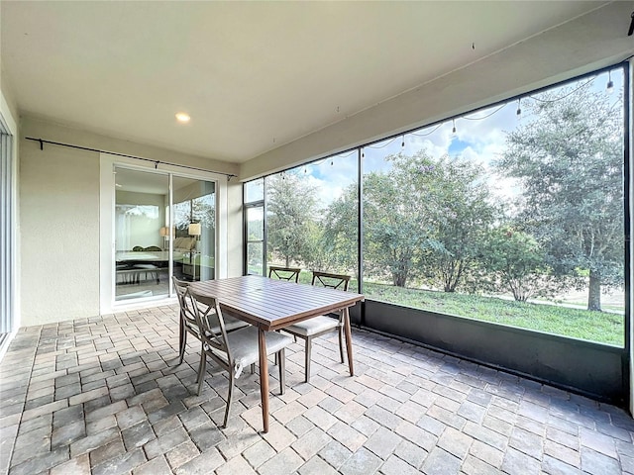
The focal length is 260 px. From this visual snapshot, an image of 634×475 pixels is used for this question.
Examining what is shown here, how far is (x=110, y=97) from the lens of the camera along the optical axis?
300 cm

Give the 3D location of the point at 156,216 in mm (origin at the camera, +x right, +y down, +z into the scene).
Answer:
(-3044, -403, 4930)

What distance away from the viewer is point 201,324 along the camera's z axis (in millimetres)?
1949

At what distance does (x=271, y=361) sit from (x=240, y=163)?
4.49m

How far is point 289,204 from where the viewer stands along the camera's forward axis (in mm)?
5078

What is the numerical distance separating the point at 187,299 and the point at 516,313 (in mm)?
4132

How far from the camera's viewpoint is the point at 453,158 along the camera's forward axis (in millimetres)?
2938

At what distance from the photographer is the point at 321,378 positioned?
7.64 ft

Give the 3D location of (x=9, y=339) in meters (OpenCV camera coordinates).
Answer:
(-3.56, 1.19, 3.02)

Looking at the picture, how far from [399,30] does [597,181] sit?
1.98 meters

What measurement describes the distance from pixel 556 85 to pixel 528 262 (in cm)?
153

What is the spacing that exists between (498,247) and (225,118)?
3635 mm

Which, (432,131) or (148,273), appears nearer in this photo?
(432,131)

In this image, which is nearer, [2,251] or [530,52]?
[530,52]

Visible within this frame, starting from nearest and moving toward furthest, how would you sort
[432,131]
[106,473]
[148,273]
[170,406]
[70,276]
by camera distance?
[106,473] → [170,406] → [432,131] → [70,276] → [148,273]

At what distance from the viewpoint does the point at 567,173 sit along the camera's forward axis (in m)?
2.21

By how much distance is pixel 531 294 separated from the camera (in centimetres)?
242

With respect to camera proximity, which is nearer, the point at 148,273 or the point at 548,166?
the point at 548,166

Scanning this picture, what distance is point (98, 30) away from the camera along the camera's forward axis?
2.01m

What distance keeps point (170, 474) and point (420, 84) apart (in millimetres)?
3688

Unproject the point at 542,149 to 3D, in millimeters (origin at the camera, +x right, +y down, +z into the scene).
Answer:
(2024, -787, 2342)

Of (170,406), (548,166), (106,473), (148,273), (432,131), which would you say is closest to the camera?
(106,473)

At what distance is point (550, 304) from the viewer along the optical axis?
7.62ft
